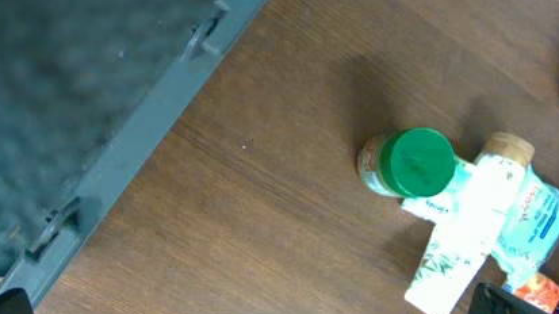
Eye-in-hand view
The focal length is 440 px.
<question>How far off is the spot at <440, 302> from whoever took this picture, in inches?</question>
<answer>18.4</answer>
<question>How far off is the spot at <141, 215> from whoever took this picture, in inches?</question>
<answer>17.2</answer>
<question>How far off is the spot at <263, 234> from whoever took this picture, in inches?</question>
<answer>18.3</answer>
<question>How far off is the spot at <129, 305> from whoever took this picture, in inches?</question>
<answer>17.0</answer>
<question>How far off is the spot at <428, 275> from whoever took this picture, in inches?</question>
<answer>18.4</answer>
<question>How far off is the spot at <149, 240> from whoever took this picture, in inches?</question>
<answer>17.2</answer>
